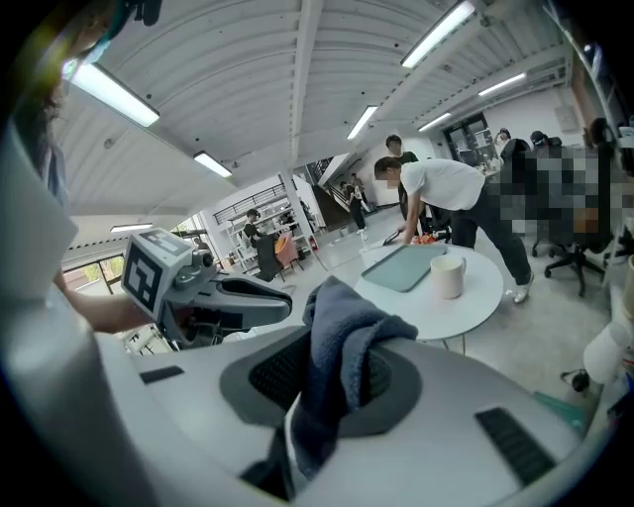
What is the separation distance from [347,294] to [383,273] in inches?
20.36

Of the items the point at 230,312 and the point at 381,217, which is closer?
the point at 230,312

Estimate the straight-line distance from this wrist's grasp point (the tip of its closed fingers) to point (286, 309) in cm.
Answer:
5.2

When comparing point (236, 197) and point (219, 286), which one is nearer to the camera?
point (219, 286)

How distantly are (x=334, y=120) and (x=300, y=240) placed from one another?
3061mm

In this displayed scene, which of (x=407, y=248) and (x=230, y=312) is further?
(x=407, y=248)

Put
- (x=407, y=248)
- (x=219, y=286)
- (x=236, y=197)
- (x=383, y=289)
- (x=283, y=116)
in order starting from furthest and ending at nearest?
1. (x=236, y=197)
2. (x=283, y=116)
3. (x=407, y=248)
4. (x=383, y=289)
5. (x=219, y=286)

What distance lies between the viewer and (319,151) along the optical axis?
3.739m

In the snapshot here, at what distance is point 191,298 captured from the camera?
0.106m

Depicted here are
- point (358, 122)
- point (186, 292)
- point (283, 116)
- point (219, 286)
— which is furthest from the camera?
point (358, 122)

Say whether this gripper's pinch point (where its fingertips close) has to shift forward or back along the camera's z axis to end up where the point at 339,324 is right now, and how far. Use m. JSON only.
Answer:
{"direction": "back", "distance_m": 0.026}

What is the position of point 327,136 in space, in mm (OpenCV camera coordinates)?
(135, -2837, 3117)

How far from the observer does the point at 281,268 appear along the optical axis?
2239 mm

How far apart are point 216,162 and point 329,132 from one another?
8.376 ft

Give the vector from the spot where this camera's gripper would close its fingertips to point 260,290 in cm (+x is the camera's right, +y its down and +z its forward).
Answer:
(-6.9, -0.6, 6.6)

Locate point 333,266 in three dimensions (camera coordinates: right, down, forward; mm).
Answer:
(205, 265, 2637)

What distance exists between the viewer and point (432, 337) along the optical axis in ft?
0.806

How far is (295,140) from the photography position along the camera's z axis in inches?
108.31

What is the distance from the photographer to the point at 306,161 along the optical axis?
4113 mm

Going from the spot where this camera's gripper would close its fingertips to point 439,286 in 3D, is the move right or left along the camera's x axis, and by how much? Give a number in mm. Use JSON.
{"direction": "right", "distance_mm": 315}

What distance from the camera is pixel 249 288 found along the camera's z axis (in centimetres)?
17.6

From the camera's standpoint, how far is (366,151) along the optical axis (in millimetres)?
4517

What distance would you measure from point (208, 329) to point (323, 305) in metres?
0.119

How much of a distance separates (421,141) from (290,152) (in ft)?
13.961

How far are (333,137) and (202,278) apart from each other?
428.9 cm

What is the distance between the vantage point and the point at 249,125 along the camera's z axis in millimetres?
1904

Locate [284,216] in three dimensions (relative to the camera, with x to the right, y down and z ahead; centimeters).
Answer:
(-103.0, -99.3, 402.6)
